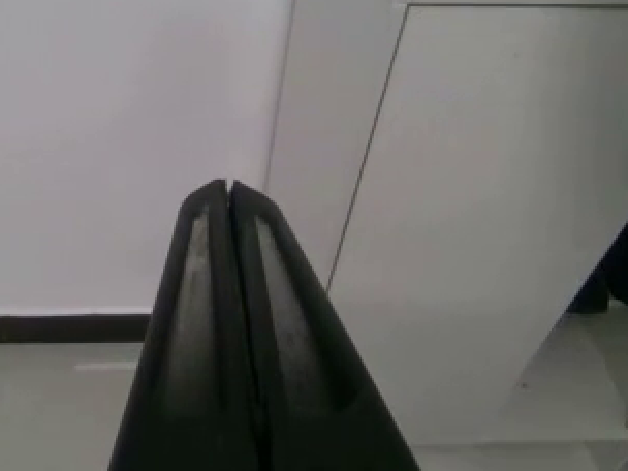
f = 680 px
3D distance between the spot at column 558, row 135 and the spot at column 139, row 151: 0.489m.
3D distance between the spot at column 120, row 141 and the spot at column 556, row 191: 0.489m.
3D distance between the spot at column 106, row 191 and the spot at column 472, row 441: 0.590m.
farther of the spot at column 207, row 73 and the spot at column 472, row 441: The spot at column 472, row 441.
